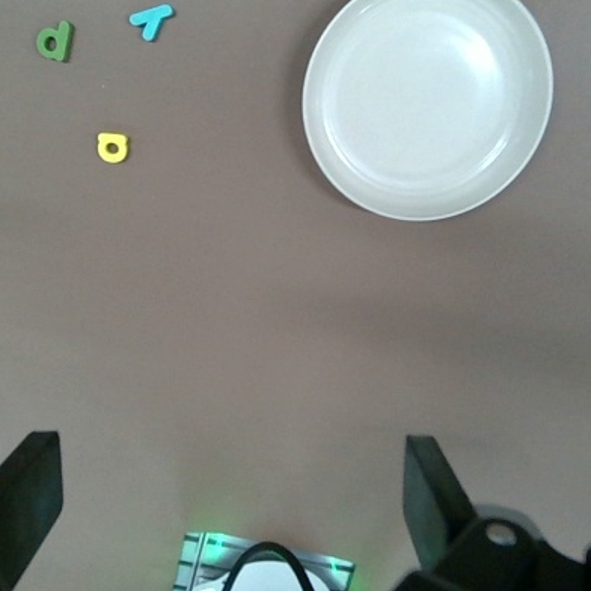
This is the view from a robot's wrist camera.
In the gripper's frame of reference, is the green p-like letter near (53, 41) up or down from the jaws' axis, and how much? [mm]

Up: 183 mm

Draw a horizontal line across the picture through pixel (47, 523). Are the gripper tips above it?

Yes

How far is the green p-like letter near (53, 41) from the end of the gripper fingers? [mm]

About 425 mm

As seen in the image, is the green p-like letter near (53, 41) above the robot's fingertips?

Yes

